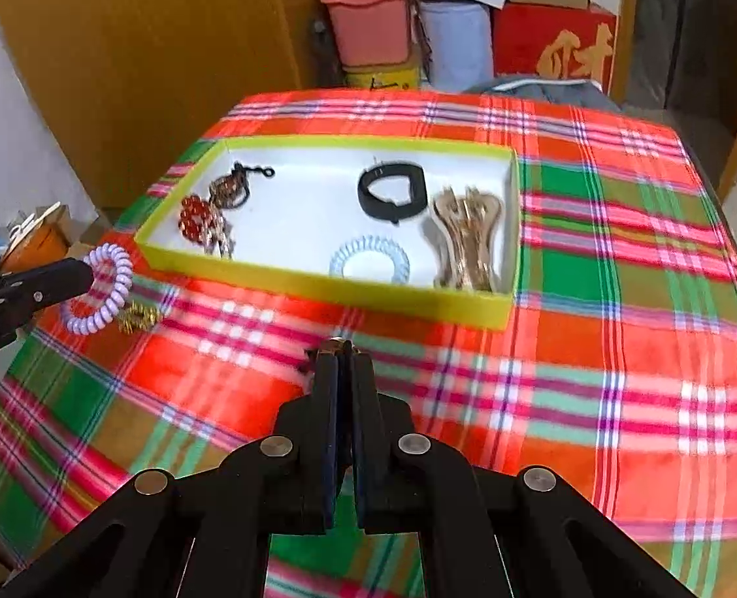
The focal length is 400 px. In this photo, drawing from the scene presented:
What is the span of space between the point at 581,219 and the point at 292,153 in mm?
262

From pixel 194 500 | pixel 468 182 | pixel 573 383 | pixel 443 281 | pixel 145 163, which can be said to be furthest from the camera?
pixel 145 163

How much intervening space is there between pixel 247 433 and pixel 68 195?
4.047ft

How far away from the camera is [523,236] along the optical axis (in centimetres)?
27.9

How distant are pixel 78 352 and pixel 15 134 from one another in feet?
3.407

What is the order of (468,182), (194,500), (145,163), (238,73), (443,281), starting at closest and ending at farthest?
(194,500) < (443,281) < (468,182) < (238,73) < (145,163)

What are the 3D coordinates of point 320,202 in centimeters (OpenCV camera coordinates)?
(-3.9, -7.9, 32.3)

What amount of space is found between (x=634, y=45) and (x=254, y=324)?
181.7 cm

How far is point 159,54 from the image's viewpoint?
679mm

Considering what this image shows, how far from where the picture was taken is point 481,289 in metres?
0.222

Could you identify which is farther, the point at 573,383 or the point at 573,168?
the point at 573,168

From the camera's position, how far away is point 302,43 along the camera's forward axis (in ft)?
2.418

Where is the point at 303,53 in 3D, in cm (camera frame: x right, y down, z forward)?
(-13.6, -53.5, 75.0)

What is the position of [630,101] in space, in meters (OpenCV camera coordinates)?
(1.185, -0.834, 1.342)

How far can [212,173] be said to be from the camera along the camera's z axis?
355 mm

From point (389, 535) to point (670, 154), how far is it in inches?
17.03

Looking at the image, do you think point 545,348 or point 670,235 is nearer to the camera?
point 545,348

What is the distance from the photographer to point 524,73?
98.5 cm

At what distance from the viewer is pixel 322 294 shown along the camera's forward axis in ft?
0.836

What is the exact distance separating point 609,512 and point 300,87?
2.849ft

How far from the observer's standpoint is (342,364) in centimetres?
11.9

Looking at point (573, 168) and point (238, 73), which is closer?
point (573, 168)

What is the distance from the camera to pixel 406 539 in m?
0.169
